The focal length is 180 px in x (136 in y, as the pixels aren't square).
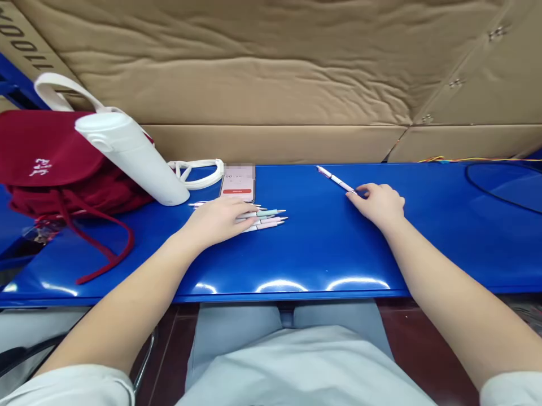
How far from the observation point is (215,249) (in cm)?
30.1

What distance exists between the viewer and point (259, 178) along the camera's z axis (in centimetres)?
45.1

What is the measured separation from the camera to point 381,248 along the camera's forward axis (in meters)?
0.310

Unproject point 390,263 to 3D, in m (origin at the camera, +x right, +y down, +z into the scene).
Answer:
(0.195, 0.132, 0.290)

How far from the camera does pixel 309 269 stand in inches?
11.04

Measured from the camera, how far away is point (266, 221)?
1.095 ft

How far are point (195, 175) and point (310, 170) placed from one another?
30.8 centimetres

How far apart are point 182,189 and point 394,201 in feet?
1.386

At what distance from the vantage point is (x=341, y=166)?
499 mm

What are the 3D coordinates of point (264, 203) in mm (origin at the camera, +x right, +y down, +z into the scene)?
(-15, 2, 383)

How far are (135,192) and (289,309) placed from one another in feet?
1.803

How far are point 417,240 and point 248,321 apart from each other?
407 mm

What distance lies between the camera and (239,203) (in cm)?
29.8

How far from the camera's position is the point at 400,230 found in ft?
0.944

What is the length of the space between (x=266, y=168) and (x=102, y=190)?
33.5cm

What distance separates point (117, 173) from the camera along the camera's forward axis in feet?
1.010

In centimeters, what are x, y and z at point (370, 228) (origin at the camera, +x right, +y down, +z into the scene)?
(19.0, 6.3, 33.8)

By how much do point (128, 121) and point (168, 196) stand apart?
170 millimetres
